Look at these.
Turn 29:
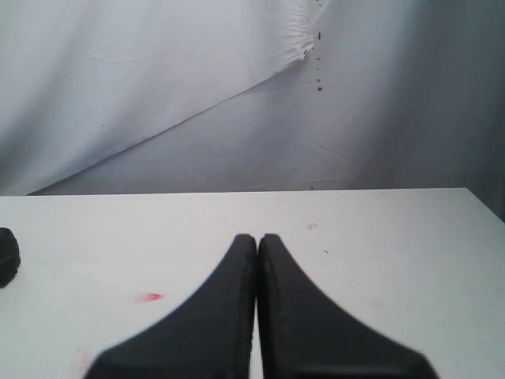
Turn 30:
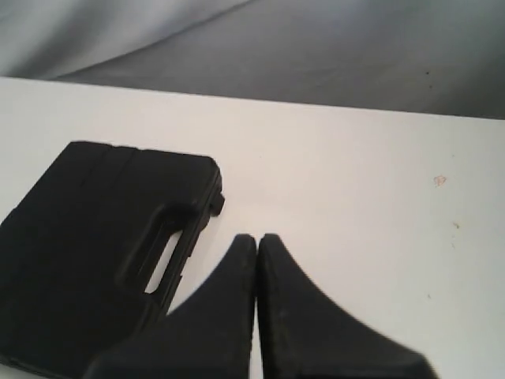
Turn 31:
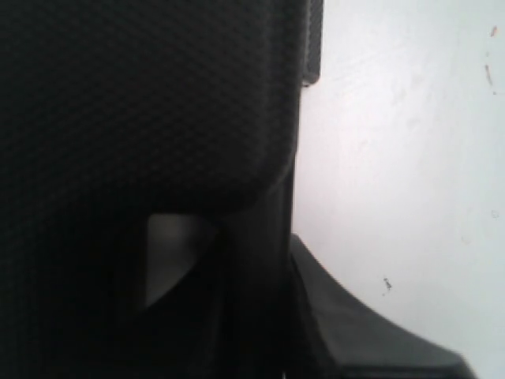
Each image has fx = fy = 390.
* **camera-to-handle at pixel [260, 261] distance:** 9 cm
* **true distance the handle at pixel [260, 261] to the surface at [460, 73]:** 9 cm
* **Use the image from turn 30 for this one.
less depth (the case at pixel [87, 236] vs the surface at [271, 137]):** the case at pixel [87, 236]
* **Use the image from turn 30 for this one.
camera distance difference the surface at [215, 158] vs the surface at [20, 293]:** 18 cm
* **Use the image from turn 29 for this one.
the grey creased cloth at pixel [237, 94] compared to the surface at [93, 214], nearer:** the surface at [93, 214]
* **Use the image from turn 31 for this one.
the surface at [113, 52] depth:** 7 cm
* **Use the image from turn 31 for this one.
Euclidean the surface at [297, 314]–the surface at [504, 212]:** 9 cm
